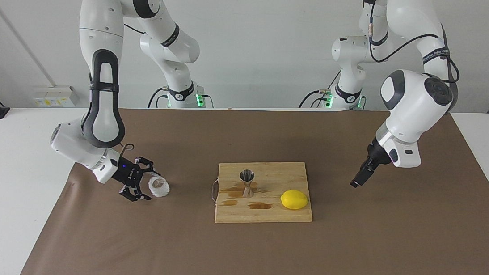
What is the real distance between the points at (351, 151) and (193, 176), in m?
0.634
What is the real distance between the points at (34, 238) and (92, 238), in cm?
18.1
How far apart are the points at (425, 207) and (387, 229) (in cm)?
18.1
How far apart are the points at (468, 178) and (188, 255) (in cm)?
106.6
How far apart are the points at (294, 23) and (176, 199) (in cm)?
119.0
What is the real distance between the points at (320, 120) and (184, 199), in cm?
66.9
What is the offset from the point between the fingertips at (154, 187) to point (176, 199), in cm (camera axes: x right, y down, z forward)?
8.2, 4.2, -0.9
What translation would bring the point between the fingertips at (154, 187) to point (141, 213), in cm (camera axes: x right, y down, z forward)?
-2.7, 8.8, -4.6
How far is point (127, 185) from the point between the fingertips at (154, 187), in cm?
10.4
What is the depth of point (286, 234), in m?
0.906
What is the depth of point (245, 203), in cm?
95.1
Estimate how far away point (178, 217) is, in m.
0.942
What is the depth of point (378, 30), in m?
1.006
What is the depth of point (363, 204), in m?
0.975
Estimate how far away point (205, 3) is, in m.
1.471
